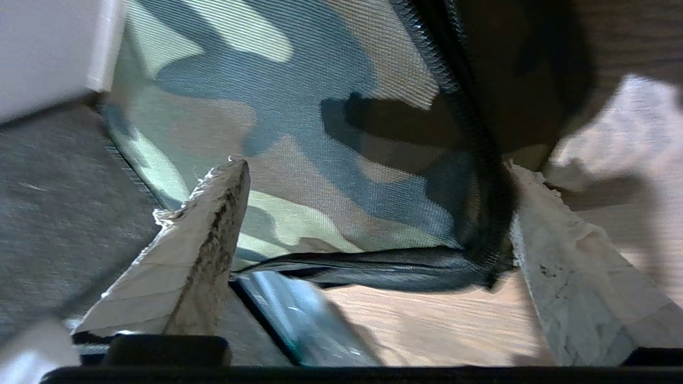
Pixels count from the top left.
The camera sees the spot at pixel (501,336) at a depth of 413 mm.
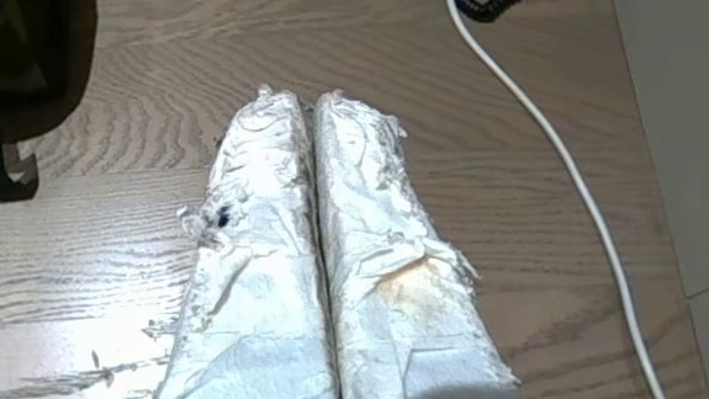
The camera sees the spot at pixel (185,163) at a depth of 711 mm.
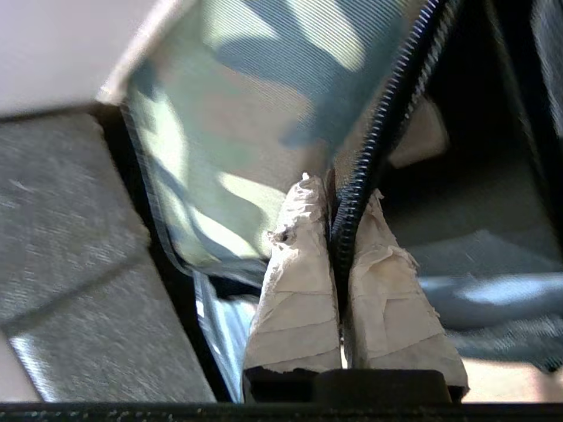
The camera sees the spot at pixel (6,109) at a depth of 530 mm.
